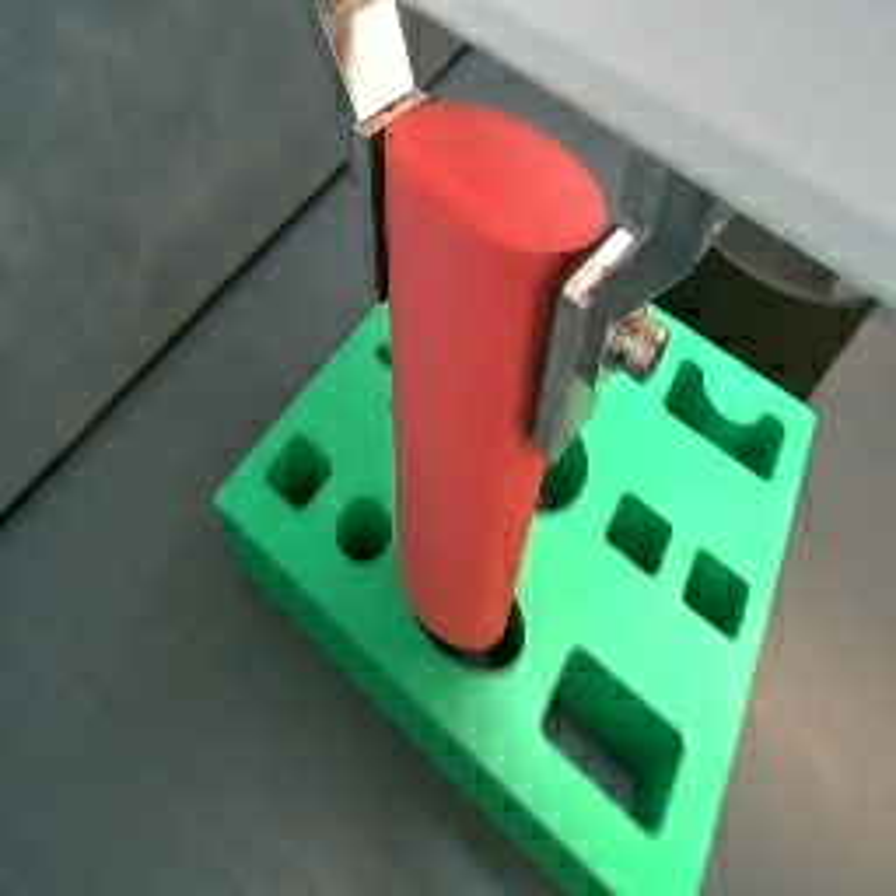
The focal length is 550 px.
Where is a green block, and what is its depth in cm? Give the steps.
Position in the image: (645, 593)
Opposite edges: (414, 739), (741, 364)
Size in the image = sqrt((741 - 414)^2 + (739 - 364)^2) = 498 px
Real size: about 23.9 cm
Depth = focal length * real size / size in the image = 550 * 23.9 / 498 = 26.4 cm
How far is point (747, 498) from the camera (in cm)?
27.4
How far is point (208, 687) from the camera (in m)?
0.260
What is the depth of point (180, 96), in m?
0.353
